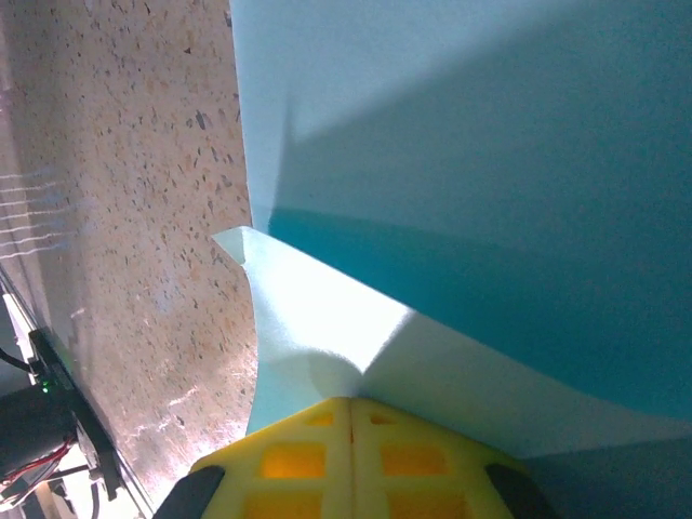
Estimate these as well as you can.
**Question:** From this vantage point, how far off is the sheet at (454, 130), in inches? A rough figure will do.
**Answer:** 2in.

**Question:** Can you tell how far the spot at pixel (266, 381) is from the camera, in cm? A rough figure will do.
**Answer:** 11cm.

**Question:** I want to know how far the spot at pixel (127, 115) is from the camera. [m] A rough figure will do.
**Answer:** 0.14m.

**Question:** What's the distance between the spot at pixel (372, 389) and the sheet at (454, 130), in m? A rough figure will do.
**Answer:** 0.05m.

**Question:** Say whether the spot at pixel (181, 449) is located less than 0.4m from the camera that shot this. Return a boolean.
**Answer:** True

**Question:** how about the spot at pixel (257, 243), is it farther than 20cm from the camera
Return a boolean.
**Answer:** False

